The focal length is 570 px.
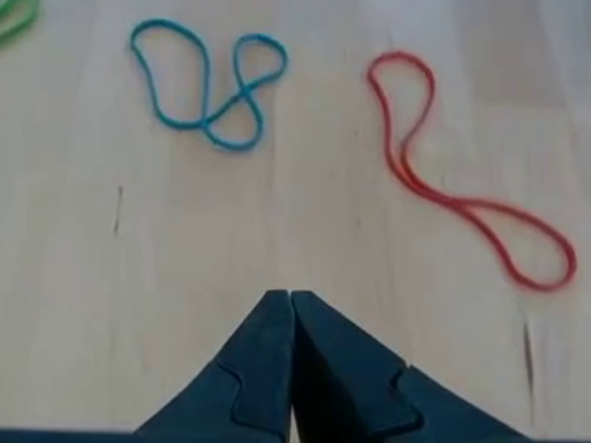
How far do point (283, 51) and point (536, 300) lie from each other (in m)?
0.159

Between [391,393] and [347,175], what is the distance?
18.9cm

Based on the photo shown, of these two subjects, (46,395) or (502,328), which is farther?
(502,328)

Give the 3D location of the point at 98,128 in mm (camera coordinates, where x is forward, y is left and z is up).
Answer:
(246, 89, 42)

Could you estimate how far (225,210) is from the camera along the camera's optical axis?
23.7 centimetres

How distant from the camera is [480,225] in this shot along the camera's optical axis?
249mm

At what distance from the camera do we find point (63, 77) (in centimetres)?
25.6

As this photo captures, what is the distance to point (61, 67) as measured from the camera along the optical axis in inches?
10.22

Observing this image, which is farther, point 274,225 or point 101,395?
point 274,225

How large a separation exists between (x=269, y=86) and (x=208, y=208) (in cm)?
7.2

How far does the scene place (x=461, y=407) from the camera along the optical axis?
0.218ft

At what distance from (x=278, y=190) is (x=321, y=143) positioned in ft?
0.107

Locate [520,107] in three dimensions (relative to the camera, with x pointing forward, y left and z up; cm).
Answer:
(28.4, -10.6, 5.4)

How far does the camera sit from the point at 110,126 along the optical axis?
0.248 metres

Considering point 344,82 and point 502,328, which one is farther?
point 344,82

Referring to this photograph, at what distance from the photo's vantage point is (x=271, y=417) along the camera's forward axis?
0.201ft

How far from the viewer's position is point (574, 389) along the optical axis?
22.3 centimetres
